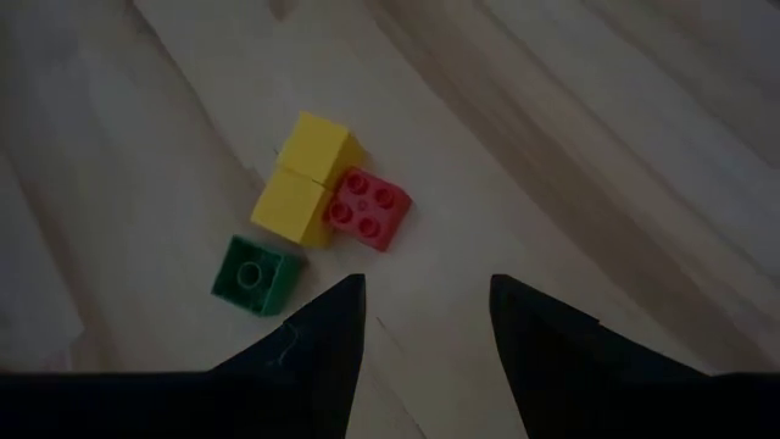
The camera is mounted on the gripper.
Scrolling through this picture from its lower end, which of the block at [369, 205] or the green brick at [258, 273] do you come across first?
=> the green brick
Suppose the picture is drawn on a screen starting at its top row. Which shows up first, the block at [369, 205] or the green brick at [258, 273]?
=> the block
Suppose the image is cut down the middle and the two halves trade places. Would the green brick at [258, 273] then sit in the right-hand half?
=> yes
